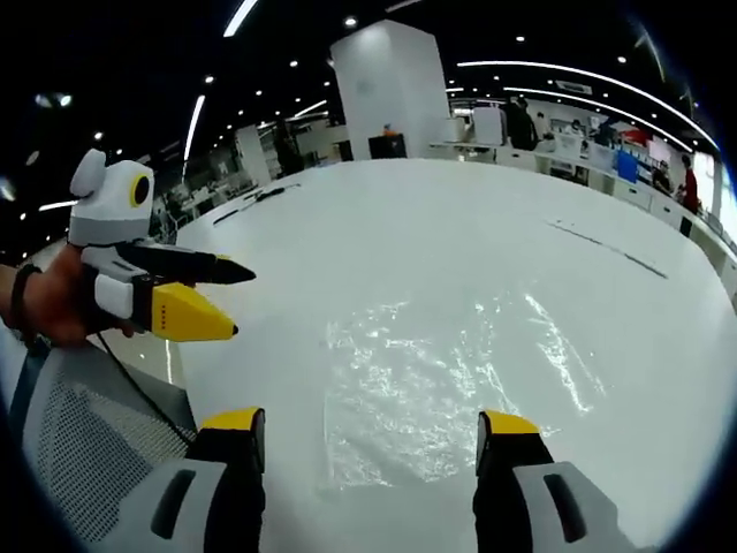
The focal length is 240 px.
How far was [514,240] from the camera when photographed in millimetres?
324

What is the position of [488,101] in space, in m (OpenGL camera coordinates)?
(2.117, 3.412, -2.924)

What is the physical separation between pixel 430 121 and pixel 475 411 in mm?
2669

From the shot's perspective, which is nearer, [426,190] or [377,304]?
[377,304]

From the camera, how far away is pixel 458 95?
321.1 cm

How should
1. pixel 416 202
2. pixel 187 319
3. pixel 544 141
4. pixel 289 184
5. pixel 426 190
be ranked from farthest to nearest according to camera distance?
pixel 544 141
pixel 289 184
pixel 426 190
pixel 416 202
pixel 187 319

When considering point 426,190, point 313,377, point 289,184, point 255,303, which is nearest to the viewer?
point 313,377

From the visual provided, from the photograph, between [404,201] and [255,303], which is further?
[404,201]

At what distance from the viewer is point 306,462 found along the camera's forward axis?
13.5cm

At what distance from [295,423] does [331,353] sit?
2.89 inches

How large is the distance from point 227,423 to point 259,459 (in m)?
0.020

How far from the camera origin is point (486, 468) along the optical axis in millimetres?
63

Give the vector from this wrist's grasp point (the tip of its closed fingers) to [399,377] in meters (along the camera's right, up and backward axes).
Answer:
(0.012, -0.012, -0.056)

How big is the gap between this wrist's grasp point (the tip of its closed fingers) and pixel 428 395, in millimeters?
54

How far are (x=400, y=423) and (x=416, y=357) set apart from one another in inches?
2.36

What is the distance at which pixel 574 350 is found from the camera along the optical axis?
15.8cm

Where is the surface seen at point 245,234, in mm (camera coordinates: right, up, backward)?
(-327, 154, -565)

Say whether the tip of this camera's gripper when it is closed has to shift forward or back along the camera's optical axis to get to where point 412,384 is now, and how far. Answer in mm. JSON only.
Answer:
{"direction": "forward", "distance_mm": 49}

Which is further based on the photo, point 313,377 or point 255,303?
point 255,303

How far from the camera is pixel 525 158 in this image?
4.936ft

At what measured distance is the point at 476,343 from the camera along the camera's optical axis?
7.64 inches

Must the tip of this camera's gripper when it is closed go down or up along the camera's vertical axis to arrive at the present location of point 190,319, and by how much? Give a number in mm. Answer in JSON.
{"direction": "up", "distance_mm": 43}

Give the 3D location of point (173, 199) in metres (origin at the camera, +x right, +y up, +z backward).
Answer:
(-3.465, 1.640, -2.981)

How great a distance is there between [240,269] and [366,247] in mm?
203

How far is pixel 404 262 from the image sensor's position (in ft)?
1.046

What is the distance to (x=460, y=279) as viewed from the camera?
26.9cm

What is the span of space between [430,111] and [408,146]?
1.787ft
